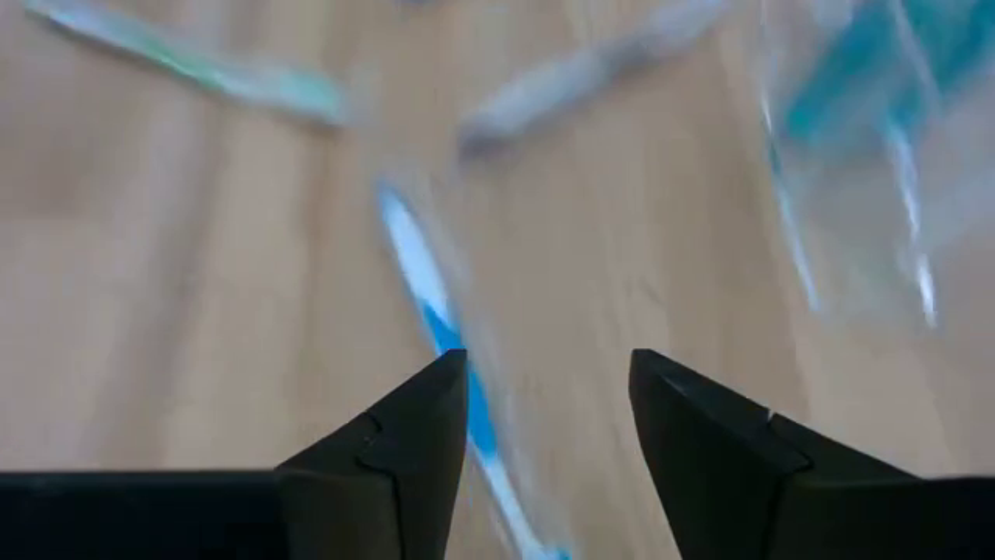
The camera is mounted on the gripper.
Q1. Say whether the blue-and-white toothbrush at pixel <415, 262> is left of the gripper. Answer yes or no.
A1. yes

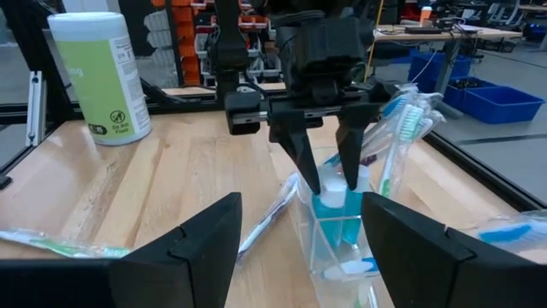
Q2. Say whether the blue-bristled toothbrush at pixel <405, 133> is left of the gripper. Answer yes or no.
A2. no

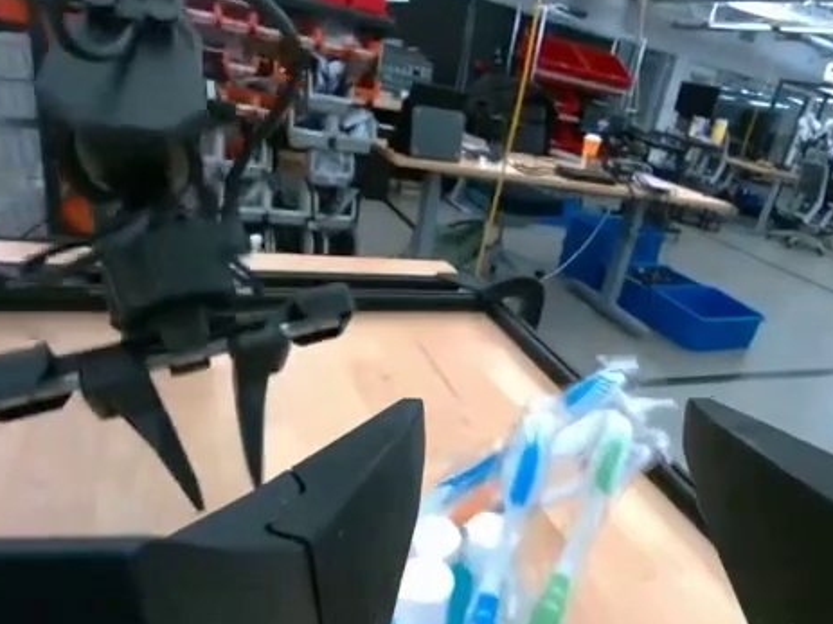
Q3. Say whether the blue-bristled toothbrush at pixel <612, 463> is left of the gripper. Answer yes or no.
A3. no

